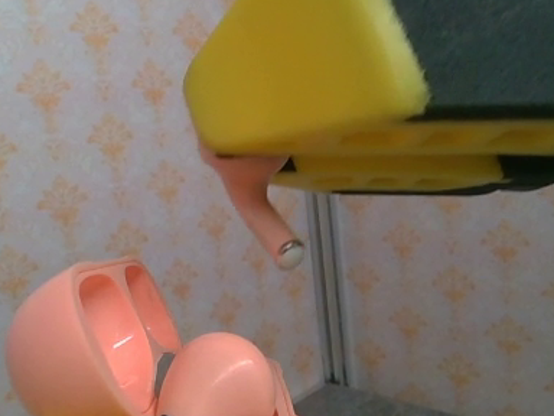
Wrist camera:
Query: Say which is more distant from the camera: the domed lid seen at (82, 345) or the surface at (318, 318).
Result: the surface at (318, 318)
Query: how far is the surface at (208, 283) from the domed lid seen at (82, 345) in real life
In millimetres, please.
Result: 698 mm
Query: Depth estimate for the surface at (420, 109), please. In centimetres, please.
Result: 7.7 cm
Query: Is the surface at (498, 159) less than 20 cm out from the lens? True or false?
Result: true
